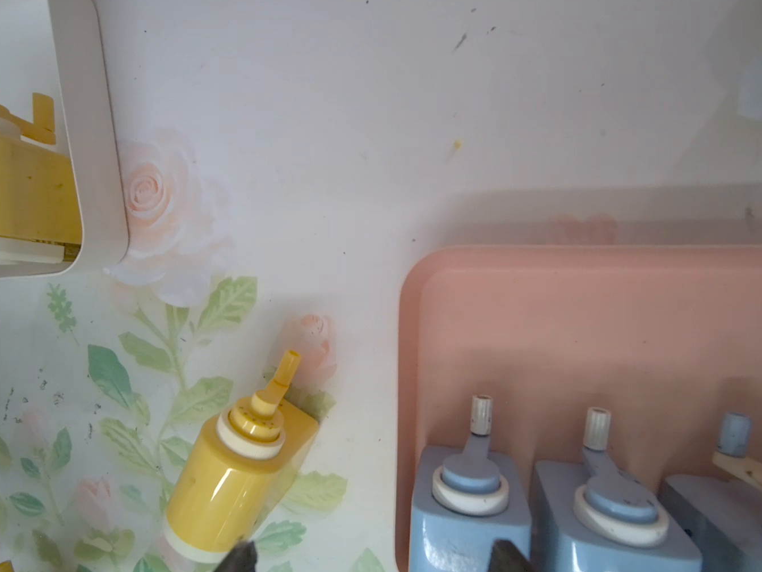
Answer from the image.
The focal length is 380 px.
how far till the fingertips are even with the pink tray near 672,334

Approximately 12.6 centimetres.

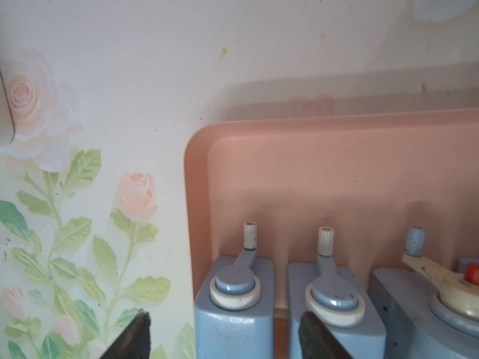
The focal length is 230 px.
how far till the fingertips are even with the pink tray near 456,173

Approximately 10.1 centimetres.

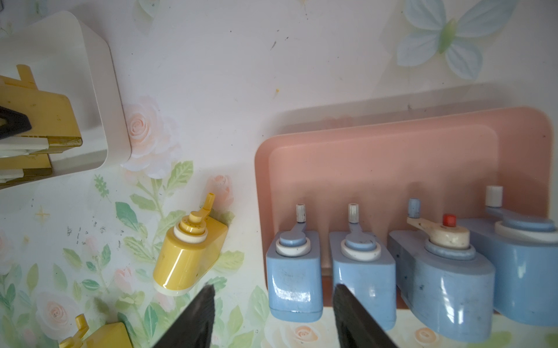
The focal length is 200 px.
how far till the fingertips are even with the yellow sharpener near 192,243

Approximately 9.5 centimetres.

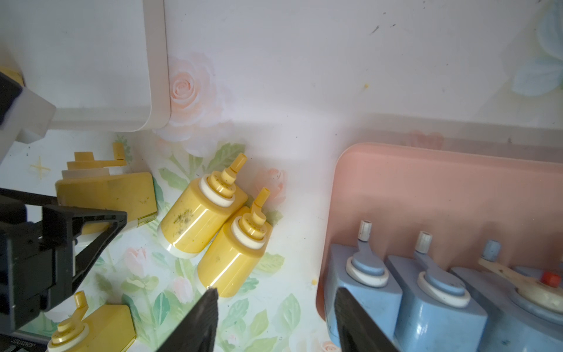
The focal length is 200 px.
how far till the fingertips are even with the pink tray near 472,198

Approximately 12.2 centimetres.

